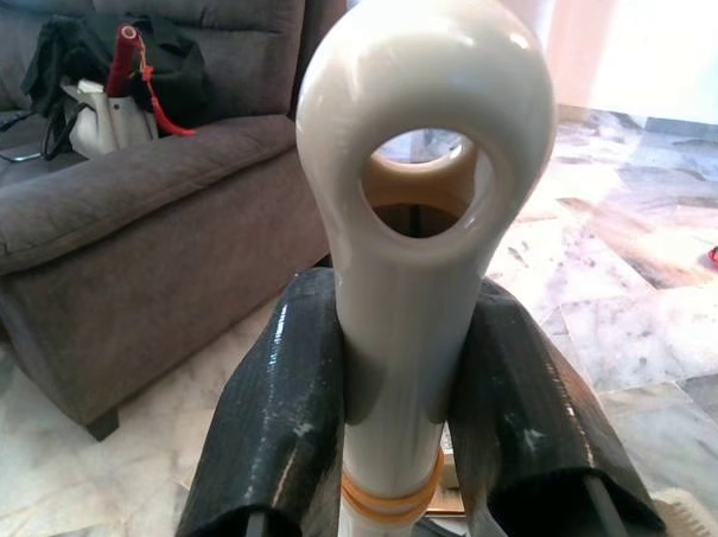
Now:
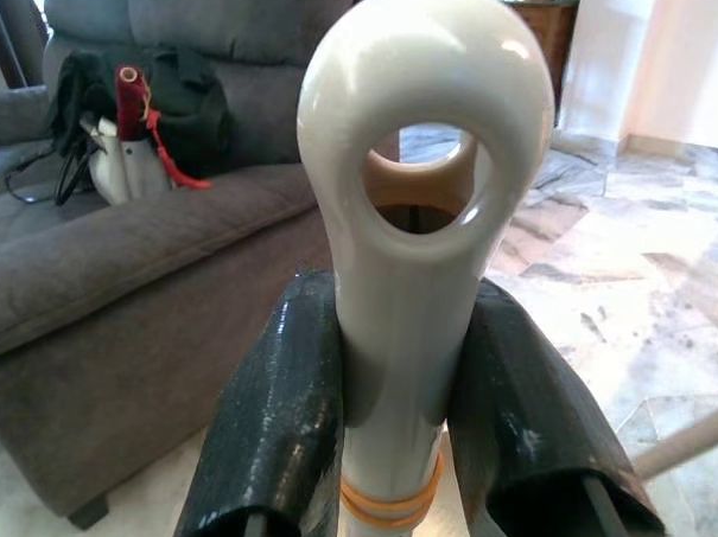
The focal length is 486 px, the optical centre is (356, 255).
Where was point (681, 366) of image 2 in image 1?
[586, 279]
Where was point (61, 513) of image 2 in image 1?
[81, 421]
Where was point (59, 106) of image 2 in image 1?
[39, 69]
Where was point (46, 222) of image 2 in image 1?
[40, 173]
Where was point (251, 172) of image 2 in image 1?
[227, 123]
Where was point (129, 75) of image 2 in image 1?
[130, 33]
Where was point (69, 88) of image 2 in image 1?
[49, 52]
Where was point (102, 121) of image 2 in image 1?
[83, 82]
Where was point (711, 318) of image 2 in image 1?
[609, 244]
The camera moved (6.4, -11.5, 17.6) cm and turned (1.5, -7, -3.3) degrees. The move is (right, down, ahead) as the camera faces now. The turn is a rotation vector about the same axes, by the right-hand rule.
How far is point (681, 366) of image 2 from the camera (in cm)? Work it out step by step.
Same point in image 1: (586, 279)
Lens distortion: small
With the camera's turn undone = (586, 279) rotated by (-1.5, 7, 3.3) degrees = (662, 310)
Shift in y = 310 - 366 = -56 px
Pixels from centre = 310 - 255 = 55 px
Depth = (focal length · move down - pixels from centre · move ahead) / shift = (486 · (-11.5) - 55 · 17.6) / (-56) = (-5589 - 968) / (-56) = -6557 / (-56) = 117.1 cm
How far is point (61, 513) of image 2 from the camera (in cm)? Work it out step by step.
Same point in image 1: (81, 421)
Lens distortion: small
With the camera's turn undone = (81, 421) rotated by (-1.5, 7, 3.3) degrees = (144, 411)
Shift in y = 411 - 513 = -102 px
Pixels from centre = 411 - 255 = 156 px
Depth = (focal length · move down - pixels from centre · move ahead) / shift = (486 · (-11.5) - 156 · 17.6) / (-102) = (-5589 - 2745.6) / (-102) = -8334.6 / (-102) = 81.7 cm
